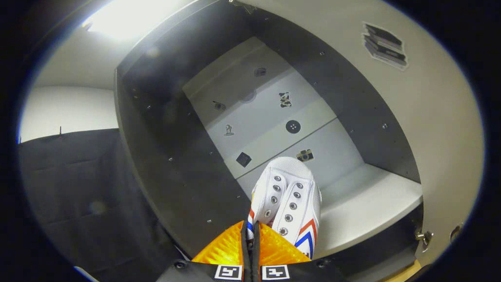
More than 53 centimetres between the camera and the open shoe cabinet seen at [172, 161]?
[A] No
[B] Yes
A
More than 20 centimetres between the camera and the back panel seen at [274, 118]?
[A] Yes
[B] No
A
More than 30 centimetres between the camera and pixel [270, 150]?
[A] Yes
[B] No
A
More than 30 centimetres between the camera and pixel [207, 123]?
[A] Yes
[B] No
A
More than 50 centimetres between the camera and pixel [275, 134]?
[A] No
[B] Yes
A
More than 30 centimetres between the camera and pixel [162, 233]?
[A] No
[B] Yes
B
